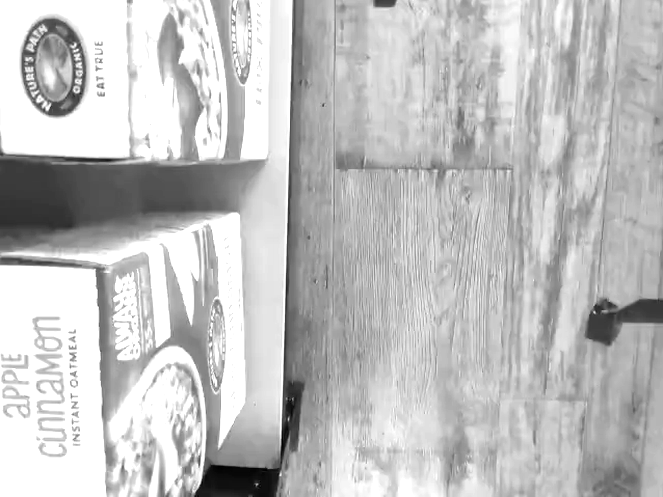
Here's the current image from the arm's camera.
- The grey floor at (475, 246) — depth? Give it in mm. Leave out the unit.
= 480
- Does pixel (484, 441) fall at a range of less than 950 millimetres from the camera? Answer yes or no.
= yes
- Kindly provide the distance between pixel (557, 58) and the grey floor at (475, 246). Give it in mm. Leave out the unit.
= 149
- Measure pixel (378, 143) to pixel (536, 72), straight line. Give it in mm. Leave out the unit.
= 126
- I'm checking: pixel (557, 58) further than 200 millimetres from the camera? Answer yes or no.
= yes
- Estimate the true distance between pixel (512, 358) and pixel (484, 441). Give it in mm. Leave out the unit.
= 71
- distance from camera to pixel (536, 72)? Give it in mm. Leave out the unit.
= 460
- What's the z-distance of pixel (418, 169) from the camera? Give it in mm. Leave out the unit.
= 471
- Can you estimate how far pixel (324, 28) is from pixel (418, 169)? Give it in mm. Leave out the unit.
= 124
